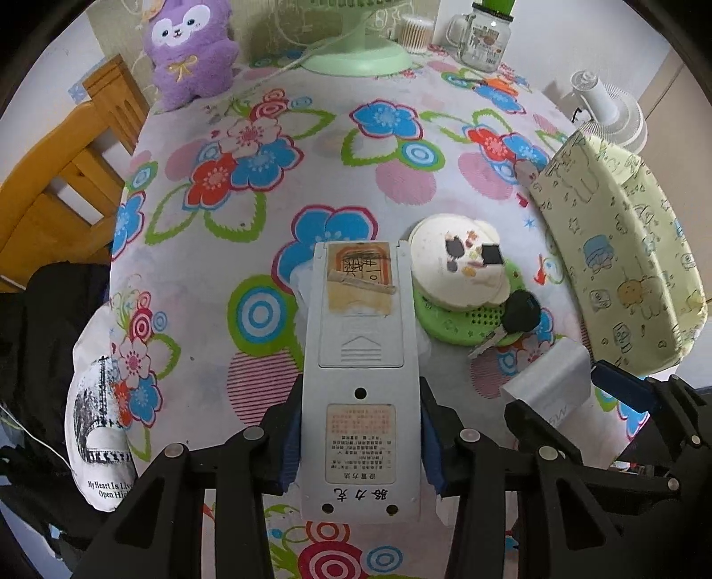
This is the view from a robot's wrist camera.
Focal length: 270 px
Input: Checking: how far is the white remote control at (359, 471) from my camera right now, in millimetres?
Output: ~86 millimetres
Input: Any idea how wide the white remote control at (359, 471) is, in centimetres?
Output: ~4.3 centimetres
